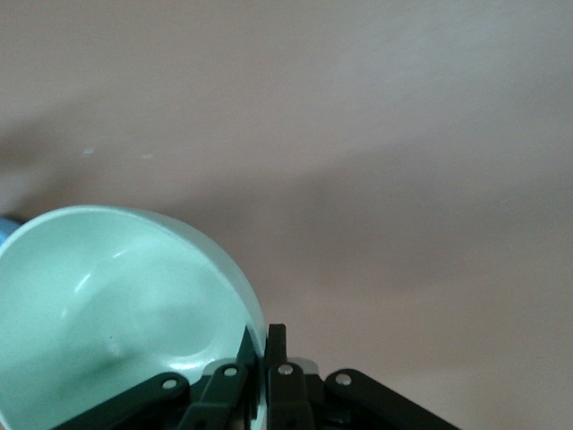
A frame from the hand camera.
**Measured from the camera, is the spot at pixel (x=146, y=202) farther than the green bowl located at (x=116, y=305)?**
yes

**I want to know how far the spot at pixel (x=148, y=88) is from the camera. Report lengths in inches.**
~11.8 inches

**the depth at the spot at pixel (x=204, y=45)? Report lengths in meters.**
~0.287 meters

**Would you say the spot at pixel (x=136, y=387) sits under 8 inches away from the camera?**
yes

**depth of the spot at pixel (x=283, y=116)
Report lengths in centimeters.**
~29.5 centimeters

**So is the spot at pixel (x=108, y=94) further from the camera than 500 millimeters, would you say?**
no

